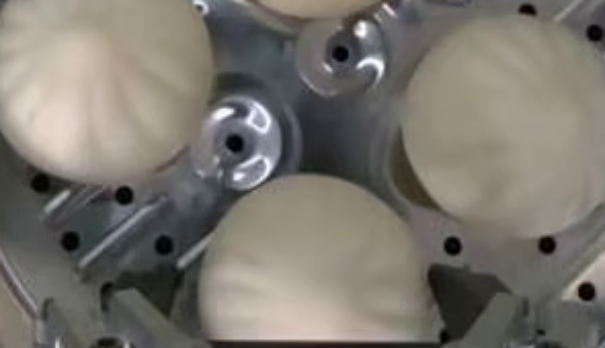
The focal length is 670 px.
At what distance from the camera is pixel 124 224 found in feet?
0.806

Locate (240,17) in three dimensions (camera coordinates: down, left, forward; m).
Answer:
(-0.059, 0.023, 0.248)

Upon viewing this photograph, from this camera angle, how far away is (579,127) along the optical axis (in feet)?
0.662

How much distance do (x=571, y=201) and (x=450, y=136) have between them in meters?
0.041

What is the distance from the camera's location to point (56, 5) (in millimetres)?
200

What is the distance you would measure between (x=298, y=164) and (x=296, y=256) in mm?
37

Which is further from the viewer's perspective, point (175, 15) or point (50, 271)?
point (50, 271)

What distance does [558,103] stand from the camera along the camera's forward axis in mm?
201

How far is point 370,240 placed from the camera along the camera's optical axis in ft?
0.772

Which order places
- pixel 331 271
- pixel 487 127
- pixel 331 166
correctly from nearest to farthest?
pixel 487 127 → pixel 331 271 → pixel 331 166

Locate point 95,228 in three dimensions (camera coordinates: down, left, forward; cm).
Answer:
(2.0, 7.6, 24.5)

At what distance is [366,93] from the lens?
0.249m

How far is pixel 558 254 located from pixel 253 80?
0.128m

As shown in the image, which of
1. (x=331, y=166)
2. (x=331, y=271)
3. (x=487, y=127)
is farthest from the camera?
(x=331, y=166)

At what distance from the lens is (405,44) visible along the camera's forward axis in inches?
9.83

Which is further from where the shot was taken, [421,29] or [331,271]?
[421,29]

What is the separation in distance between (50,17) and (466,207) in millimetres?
145

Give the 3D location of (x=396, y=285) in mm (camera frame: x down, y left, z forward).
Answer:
(38, -32, 235)

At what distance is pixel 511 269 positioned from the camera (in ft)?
0.820

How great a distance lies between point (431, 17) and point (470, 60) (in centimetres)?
4.2

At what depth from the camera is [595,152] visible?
20.6cm

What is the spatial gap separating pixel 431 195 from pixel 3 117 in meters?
0.142
